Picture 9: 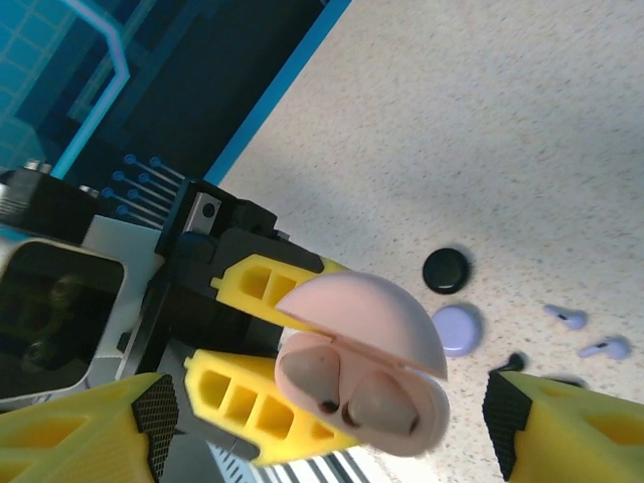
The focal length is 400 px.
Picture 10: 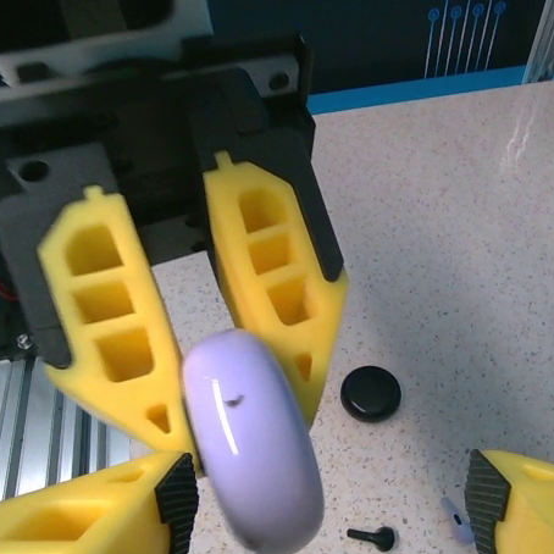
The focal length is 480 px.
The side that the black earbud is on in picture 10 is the right.
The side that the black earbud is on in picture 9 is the right.
